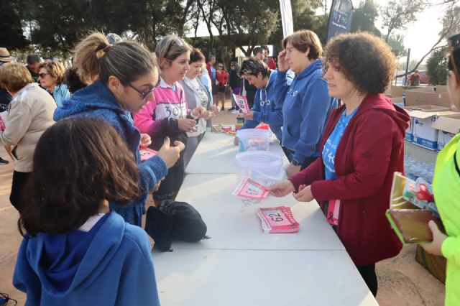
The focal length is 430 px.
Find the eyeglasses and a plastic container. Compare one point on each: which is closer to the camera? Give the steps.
Eyeglasses: pixel (142, 93), depth ≈ 171.7 cm
Plastic container: pixel (260, 167), depth ≈ 218.3 cm
Comparison: 171.7 < 218.3
Closer to the camera: eyeglasses
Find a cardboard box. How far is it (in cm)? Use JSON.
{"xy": [428, 97], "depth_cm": 391.8}
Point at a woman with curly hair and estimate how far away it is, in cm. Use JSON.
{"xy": [358, 151], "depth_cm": 171.7}
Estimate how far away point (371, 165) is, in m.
1.700
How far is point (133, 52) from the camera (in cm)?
167.5
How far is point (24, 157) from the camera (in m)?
2.637
